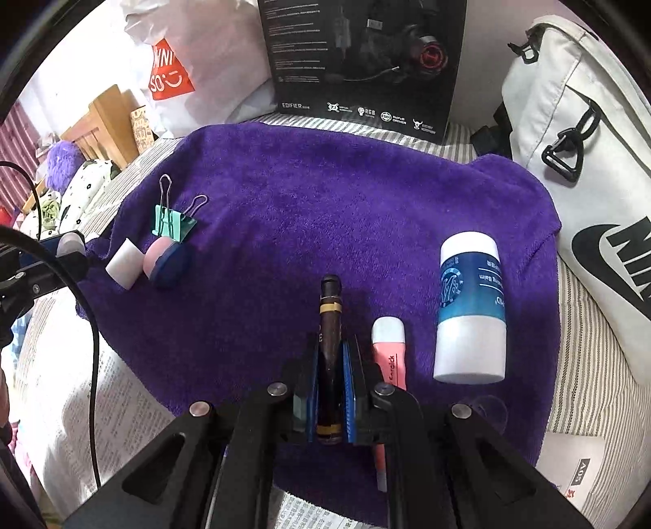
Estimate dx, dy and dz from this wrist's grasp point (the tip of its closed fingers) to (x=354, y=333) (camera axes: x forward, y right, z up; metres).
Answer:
(0.001, 0.011, 0.007)

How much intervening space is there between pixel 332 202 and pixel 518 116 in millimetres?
196

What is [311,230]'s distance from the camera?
166mm

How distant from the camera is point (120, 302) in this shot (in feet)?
0.480

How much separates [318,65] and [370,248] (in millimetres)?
215

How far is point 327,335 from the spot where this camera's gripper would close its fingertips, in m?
0.021

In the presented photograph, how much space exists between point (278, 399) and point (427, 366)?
3.18 inches

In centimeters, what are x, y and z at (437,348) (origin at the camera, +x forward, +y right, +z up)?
(10.7, 5.0, -3.4)

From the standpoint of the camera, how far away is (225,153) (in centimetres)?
20.8

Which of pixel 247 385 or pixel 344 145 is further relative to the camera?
pixel 344 145

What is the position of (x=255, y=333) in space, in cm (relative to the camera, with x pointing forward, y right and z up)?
(13.4, -4.2, -3.1)

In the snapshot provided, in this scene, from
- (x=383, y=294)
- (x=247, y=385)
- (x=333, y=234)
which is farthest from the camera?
(x=333, y=234)

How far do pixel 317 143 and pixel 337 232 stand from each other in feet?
0.265

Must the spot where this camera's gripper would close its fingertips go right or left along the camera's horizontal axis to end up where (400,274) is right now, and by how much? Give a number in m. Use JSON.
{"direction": "right", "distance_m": 0.040}

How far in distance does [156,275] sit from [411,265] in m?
0.166

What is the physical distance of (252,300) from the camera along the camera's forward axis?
5.64 inches

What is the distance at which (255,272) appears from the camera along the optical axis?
0.501ft

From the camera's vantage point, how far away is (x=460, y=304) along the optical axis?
4.02 inches

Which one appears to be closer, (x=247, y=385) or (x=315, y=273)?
(x=247, y=385)

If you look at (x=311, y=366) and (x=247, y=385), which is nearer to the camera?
(x=311, y=366)

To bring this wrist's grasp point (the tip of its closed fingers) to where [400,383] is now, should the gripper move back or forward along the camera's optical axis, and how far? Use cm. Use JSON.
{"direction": "back", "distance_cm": 2.4}

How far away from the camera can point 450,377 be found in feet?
0.315

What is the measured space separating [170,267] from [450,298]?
168 mm

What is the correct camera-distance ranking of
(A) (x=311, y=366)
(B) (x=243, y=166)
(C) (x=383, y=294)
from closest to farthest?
(A) (x=311, y=366) < (C) (x=383, y=294) < (B) (x=243, y=166)

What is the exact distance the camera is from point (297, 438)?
0.216ft

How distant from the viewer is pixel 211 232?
172 mm

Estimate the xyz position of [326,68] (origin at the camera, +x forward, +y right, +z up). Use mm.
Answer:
(197, -4, 219)
